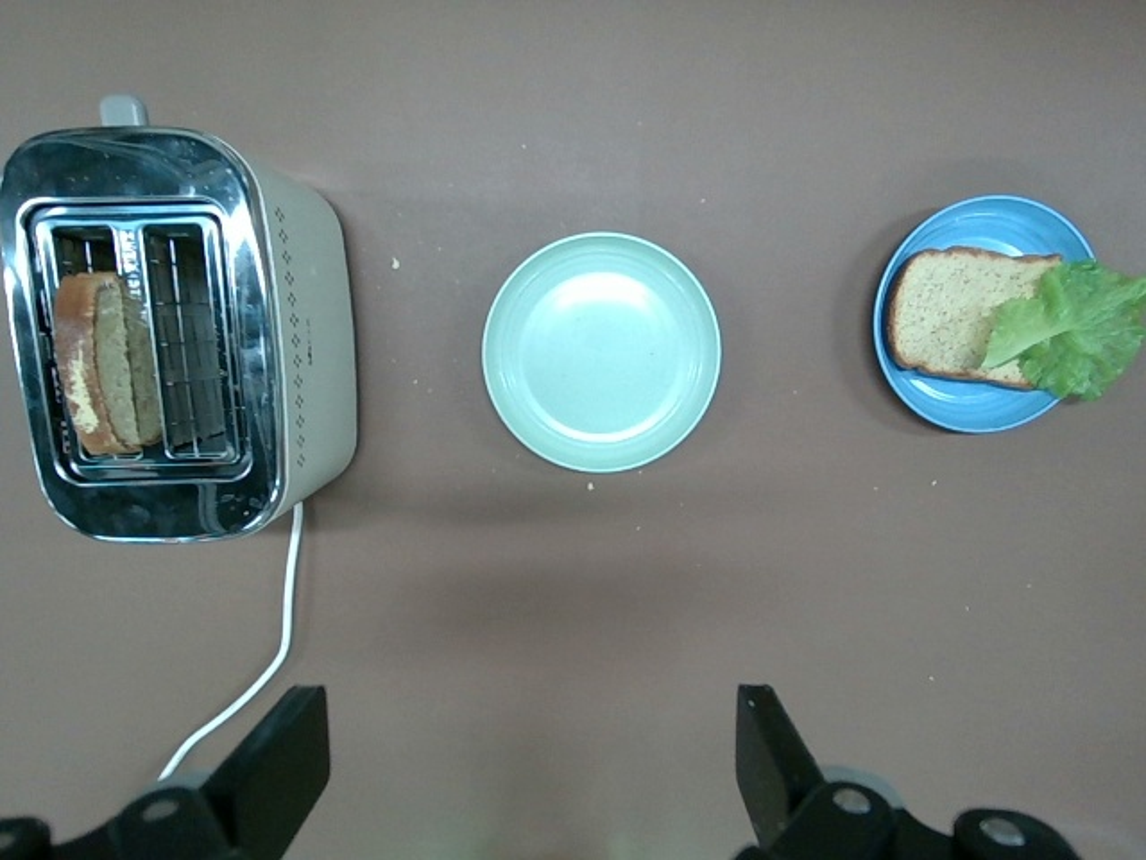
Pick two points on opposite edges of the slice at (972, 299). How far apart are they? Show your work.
True size: about 10.8 cm
Edge pixels: (960, 379), (980, 250)
Apparent size = sqrt((980 - 960)^2 + (379 - 250)^2) = 131 px
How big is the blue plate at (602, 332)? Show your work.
True size: about 19.7 cm
Edge pixels: (517, 436), (685, 268)
Apparent size = sqrt((685 - 517)^2 + (436 - 268)^2) = 238 px
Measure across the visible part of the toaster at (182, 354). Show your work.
True size: about 24.4 cm
Edge pixels: (162, 128), (200, 541)
Apparent size = sqrt((200 - 162)^2 + (541 - 128)^2) = 415 px
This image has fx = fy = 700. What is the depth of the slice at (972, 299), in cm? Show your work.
Distance from the camera = focal length * true size / apparent size = 700 * 10.8 / 131 = 57.7 cm
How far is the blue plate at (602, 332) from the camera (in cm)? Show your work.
Distance from the camera = focal length * true size / apparent size = 700 * 19.7 / 238 = 57.9 cm
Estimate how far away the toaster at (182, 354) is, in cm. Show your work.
Distance from the camera = focal length * true size / apparent size = 700 * 24.4 / 415 = 41.2 cm
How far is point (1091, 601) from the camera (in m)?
0.650
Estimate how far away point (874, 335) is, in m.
0.590
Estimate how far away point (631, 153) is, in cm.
57.3
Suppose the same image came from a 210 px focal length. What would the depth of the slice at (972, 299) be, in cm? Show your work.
Distance from the camera = focal length * true size / apparent size = 210 * 10.8 / 131 = 17.3 cm
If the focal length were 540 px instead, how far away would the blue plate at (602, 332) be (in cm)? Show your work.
Distance from the camera = focal length * true size / apparent size = 540 * 19.7 / 238 = 44.7 cm
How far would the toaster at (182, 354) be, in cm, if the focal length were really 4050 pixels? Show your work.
Distance from the camera = focal length * true size / apparent size = 4050 * 24.4 / 415 = 238.1 cm
